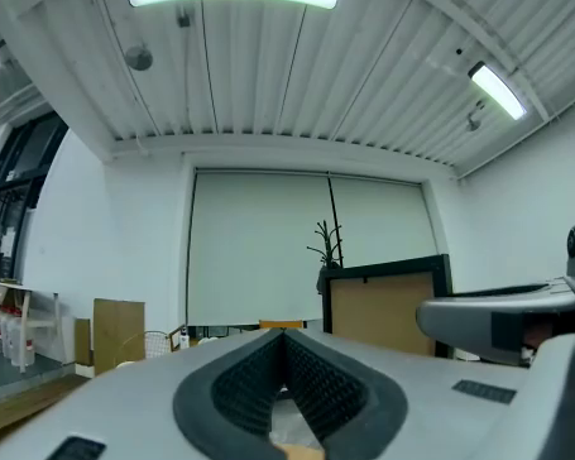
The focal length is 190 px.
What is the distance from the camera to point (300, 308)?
2.045m

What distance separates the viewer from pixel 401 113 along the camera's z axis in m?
2.001

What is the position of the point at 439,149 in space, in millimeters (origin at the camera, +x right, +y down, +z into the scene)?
(2577, -1378, 2648)

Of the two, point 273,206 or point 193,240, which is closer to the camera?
point 193,240

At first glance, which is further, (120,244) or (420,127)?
(420,127)

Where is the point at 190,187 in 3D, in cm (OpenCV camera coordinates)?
(-119.0, -52.6, 216.8)

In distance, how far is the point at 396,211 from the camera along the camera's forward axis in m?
2.747

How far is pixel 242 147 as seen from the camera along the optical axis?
7.243ft

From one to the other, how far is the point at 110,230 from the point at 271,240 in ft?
6.235

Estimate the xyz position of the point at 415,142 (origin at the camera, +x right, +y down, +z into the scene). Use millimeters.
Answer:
(1975, -1369, 2520)

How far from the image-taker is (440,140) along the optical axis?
2.429 meters

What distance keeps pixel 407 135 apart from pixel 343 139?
980 mm

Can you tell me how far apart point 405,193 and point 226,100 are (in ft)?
9.704

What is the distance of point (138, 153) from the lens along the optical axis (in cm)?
199.5

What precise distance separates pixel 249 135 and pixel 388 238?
2.355 m

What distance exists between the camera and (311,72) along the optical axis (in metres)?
1.562

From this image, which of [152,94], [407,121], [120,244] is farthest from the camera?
[407,121]

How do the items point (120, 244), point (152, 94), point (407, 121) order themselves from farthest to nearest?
point (407, 121) → point (120, 244) → point (152, 94)

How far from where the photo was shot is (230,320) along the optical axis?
1.868 metres

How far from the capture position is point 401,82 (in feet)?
5.217

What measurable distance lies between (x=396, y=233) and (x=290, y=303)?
1852 mm

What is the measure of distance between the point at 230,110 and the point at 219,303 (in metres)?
2.167

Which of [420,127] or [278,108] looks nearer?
[278,108]
